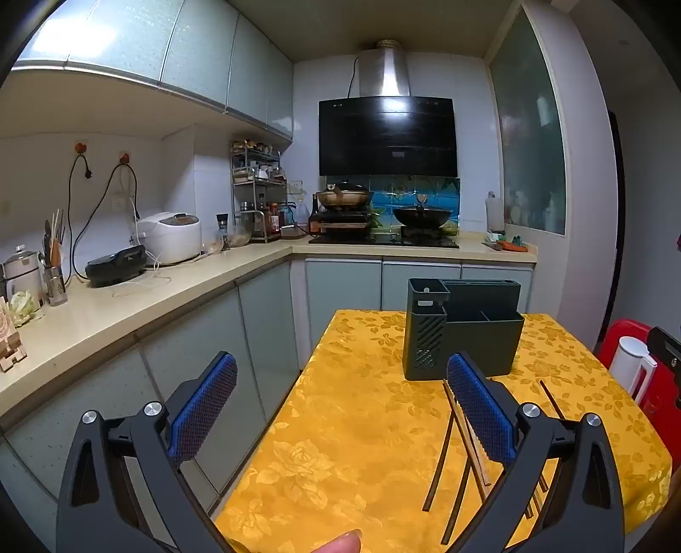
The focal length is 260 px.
What's the distance from my viewpoint to point column 221, row 216? Use centimetres. Answer in JSON.

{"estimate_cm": 114.1}

Where along the depth axis is point column 396, row 493, counting from the camera? Use centimetres. Answer in JSON.

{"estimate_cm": 21.4}

Check whether point column 396, row 110 lies at a greater depth than point column 244, row 81. Answer in JSON.

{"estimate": true}

Give me the depth of point column 420, row 431. Use centimetres. Answer in JSON.

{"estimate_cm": 30.6}

In this image, is point column 495, row 198 over 70 centimeters away from the camera? Answer in JSON.

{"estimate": true}

